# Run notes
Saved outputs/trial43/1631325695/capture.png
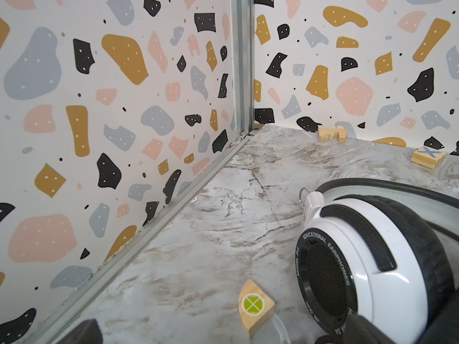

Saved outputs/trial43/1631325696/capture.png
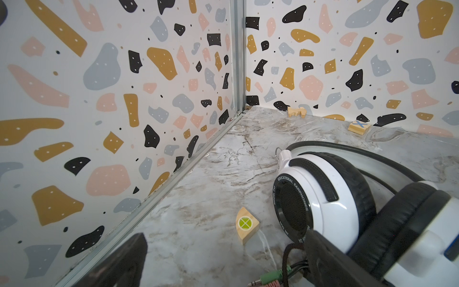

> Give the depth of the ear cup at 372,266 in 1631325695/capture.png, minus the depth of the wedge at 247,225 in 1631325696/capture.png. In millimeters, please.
-64 mm
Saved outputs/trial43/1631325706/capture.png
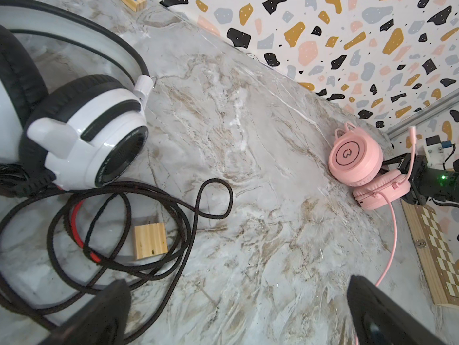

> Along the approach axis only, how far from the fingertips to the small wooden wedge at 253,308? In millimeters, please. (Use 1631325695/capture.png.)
77 mm
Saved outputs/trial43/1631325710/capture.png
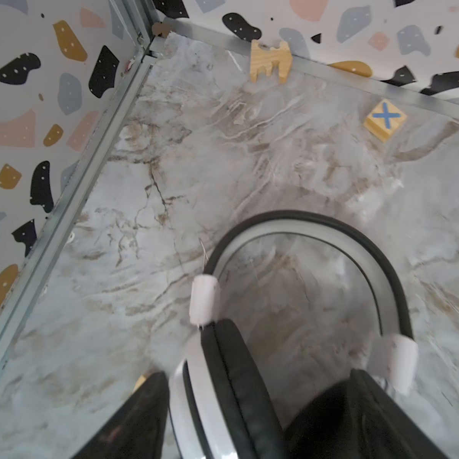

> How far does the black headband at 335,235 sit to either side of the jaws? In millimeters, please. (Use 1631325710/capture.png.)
right by 69 mm
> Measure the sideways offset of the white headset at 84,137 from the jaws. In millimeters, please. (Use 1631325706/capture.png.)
left by 112 mm
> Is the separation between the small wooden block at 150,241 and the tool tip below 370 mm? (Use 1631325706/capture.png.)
yes
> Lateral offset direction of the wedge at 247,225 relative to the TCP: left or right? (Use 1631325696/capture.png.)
right
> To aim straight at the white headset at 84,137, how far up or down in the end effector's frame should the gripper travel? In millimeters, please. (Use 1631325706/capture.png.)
up by 33 mm
